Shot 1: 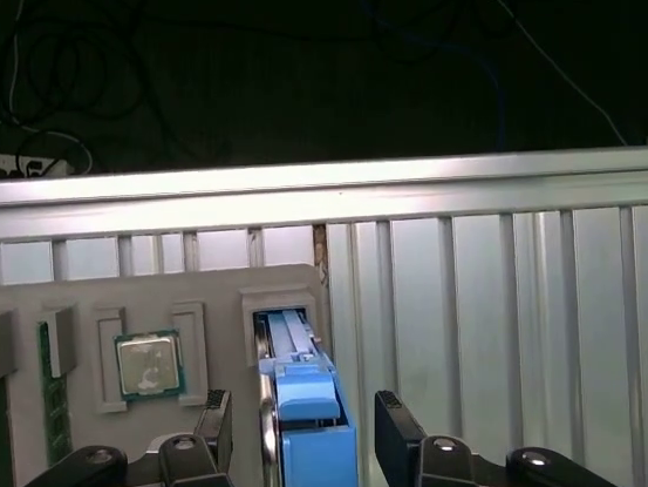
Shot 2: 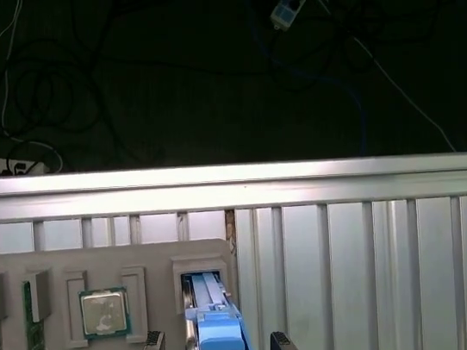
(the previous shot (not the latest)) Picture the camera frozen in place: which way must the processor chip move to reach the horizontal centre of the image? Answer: right
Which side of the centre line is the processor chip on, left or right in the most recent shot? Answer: left
